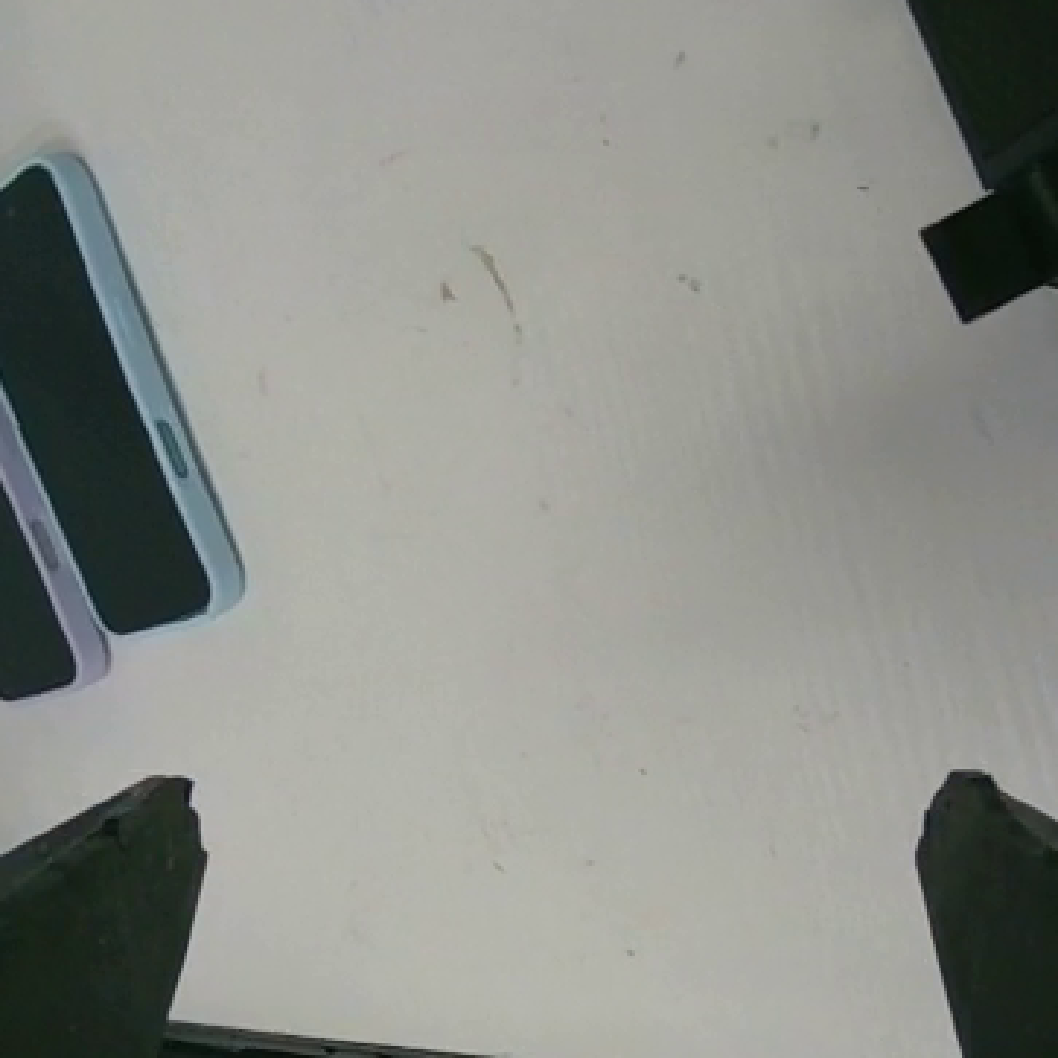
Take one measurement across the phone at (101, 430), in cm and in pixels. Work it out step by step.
Physical span: about 14.9 cm
Edges: (6, 182), (177, 626)
Apparent span = sqrt((177 - 6)^2 + (626 - 182)^2) = 476 px
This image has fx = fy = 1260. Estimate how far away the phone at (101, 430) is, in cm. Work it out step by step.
Depth = focal length * physical span / apparent span = 1260 * 14.9 / 476 = 39.4 cm
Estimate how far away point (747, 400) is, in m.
0.29
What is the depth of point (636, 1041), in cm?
37.7
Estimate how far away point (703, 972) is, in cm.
35.3
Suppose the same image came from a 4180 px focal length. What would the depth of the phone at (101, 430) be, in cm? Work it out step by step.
Depth = focal length * physical span / apparent span = 4180 * 14.9 / 476 = 130.8 cm
